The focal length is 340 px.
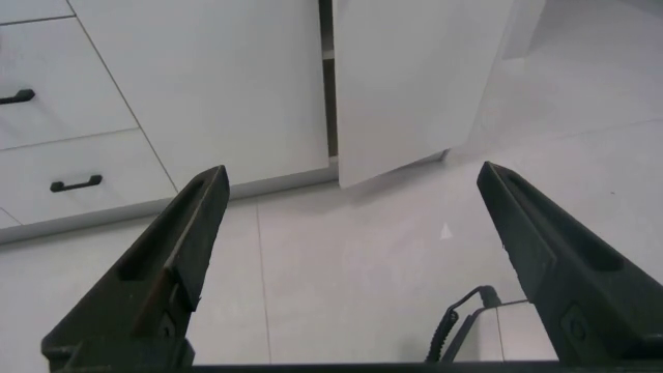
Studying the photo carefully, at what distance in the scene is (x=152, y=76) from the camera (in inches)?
23.95

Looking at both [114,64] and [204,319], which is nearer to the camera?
[114,64]

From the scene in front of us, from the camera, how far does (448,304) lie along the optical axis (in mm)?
741

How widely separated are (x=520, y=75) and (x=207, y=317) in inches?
54.08

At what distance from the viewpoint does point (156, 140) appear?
2.316 ft

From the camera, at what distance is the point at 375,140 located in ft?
2.741

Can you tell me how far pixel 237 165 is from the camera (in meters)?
0.799

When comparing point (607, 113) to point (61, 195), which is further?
point (607, 113)

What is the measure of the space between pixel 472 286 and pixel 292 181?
0.518 metres

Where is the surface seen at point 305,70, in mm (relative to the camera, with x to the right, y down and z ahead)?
(-47, -233, 666)

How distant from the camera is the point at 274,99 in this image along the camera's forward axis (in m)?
0.697

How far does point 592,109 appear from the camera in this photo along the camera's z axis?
1.186m

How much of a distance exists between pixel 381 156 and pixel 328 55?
0.311 metres

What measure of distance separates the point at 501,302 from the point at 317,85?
60.6 centimetres

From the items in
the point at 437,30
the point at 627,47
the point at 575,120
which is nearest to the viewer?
the point at 437,30

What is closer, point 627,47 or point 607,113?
point 607,113

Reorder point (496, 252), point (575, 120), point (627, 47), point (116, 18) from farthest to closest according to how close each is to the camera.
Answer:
1. point (627, 47)
2. point (575, 120)
3. point (496, 252)
4. point (116, 18)

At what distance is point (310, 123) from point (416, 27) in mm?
287

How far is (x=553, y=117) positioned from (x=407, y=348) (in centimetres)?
95.6

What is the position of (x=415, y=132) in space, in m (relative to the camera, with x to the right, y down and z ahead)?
(0.212, -0.145, 0.842)

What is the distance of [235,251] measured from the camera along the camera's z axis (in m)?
0.840

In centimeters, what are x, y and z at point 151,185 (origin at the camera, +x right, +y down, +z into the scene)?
(-40.8, -1.2, 78.7)

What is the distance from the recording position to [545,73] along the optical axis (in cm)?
133.7
